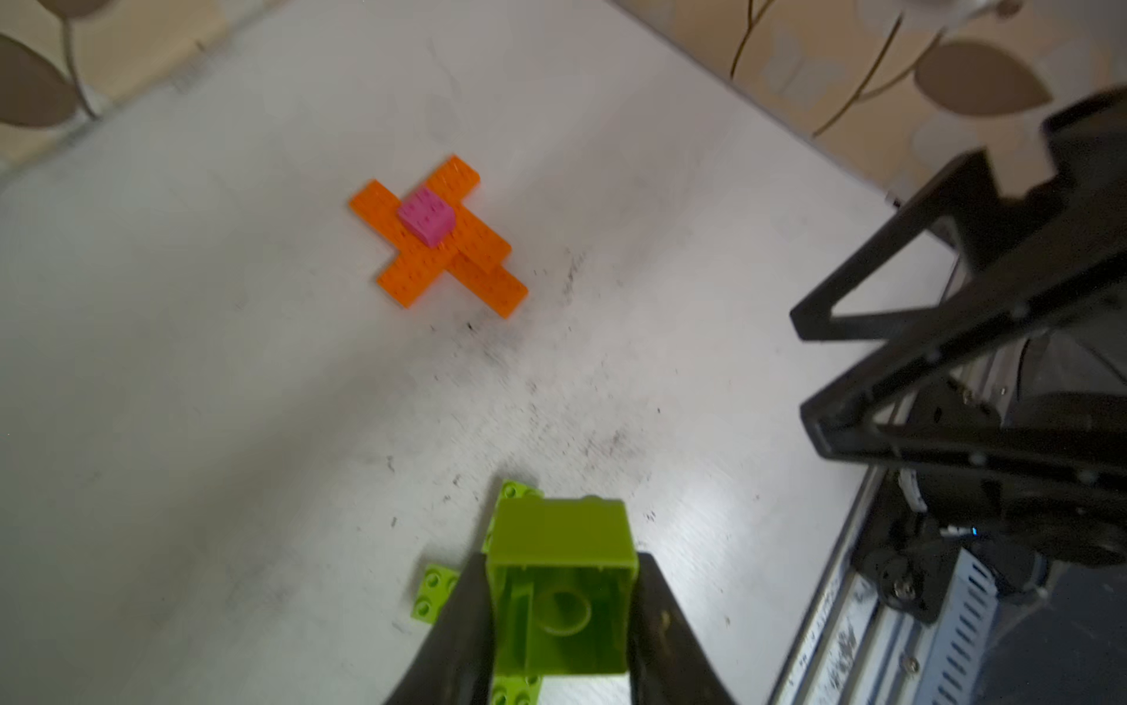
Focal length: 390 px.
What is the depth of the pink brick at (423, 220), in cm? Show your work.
Physical size ≈ 3.4 cm
Edges: (413, 233), (441, 198)
Size in pixels = √((441 − 413)² + (233 − 198)²) = 45 px
Distance from the camera = focal length × physical size / size in pixels = 390 × 3.4 / 45 = 29.5 cm
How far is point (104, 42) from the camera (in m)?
0.340
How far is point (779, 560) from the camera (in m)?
0.310
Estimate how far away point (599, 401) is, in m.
0.327
